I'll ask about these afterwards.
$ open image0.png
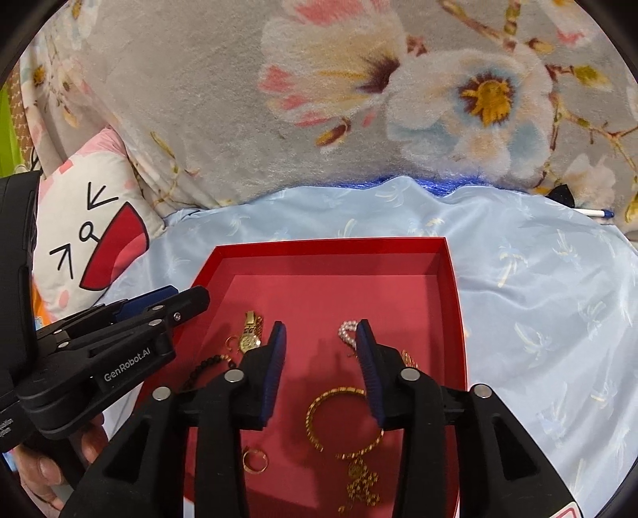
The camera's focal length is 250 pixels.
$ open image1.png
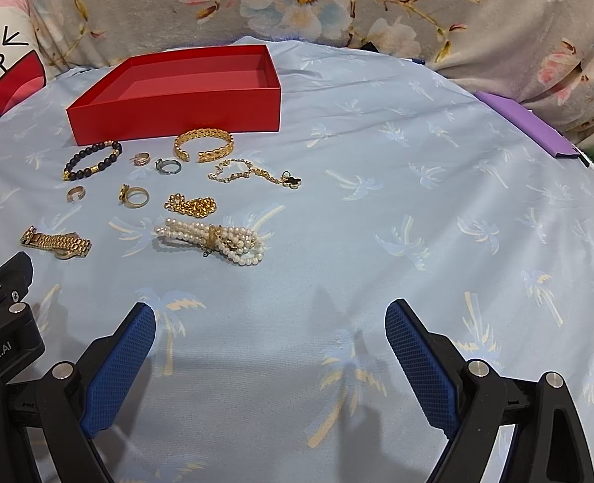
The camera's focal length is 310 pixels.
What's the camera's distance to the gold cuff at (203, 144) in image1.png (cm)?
Approximately 28.5cm.

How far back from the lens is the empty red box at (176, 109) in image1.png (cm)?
Approximately 27.2cm.

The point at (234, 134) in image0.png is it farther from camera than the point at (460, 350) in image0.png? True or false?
True.

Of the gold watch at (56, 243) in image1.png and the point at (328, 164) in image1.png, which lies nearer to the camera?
The gold watch at (56, 243) in image1.png.

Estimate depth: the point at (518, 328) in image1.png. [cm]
Approximately 15.8cm.

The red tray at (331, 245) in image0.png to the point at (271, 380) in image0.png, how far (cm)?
Approximately 16.1cm.

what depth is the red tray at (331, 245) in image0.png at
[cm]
Approximately 23.0cm.

